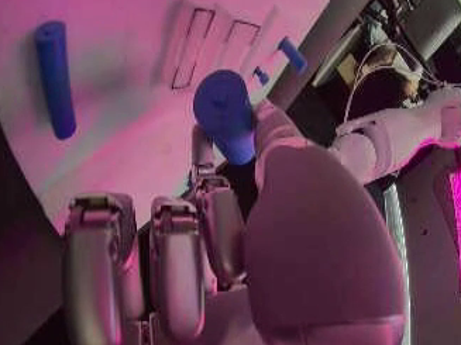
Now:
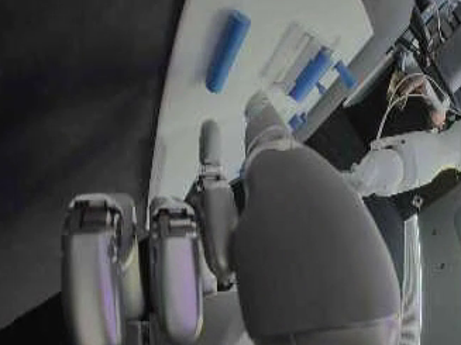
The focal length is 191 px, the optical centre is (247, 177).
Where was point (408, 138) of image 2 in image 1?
[380, 118]
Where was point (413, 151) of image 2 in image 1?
[387, 132]
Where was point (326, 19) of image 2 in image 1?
out of view
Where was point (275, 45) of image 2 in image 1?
[160, 40]
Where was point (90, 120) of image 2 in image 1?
out of view
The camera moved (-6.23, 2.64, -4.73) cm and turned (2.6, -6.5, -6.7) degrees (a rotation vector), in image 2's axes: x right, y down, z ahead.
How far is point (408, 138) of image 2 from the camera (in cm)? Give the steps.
Same point in image 1: (380, 118)
Lens distortion: too large to triangulate
Estimated depth: about 35.1 cm
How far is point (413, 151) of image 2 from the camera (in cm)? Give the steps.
Same point in image 1: (387, 132)
Lens distortion: too large to triangulate
Estimated depth: about 33.4 cm
